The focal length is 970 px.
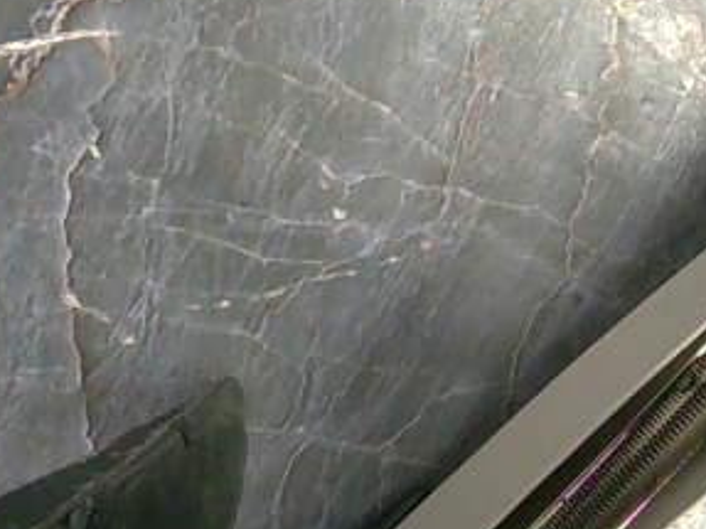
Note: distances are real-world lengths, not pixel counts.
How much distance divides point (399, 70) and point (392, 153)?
0.013 metres

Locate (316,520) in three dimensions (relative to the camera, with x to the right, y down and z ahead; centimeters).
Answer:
(-0.6, 4.3, 16.5)

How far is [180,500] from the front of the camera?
12.3 cm

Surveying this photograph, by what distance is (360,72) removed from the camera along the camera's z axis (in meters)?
0.145

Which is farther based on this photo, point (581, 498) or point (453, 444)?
point (453, 444)

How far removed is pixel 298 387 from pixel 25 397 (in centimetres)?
4.0

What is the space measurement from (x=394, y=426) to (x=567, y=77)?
0.210 feet

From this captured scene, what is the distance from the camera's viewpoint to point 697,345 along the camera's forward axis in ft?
0.449

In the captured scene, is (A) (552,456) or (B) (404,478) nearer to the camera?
(A) (552,456)

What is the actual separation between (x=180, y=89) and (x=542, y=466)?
0.074 meters

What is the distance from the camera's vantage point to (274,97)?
5.69 inches

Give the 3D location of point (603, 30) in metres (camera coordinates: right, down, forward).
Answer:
(0.040, -0.037, 0.149)

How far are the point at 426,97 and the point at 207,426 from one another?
0.058m

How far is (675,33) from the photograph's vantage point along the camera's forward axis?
15.0 cm

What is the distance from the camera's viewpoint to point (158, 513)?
11.5 centimetres

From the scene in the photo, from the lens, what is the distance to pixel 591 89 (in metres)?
0.151

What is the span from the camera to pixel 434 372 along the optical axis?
161 millimetres

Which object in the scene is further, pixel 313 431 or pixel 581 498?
pixel 313 431

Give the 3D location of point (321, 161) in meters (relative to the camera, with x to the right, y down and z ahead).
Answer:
(-0.004, -0.016, 0.148)

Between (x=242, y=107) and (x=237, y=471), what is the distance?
5.4 cm

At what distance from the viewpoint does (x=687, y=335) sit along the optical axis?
0.446 ft
